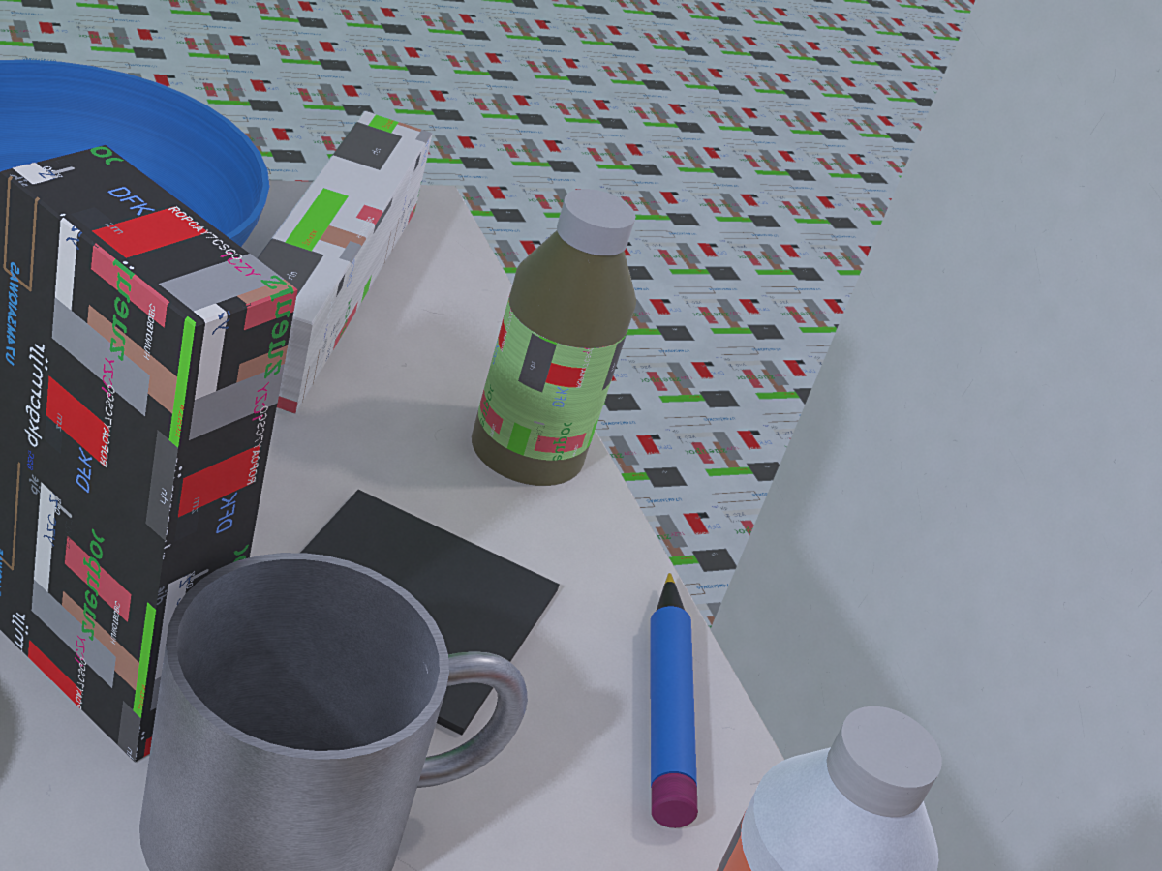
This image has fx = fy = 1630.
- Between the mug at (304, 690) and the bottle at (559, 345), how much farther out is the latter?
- about 11.7 cm
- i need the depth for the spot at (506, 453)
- about 71.1 cm
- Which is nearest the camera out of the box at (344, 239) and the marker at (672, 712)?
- the marker
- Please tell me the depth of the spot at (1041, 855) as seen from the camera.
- about 95.1 cm
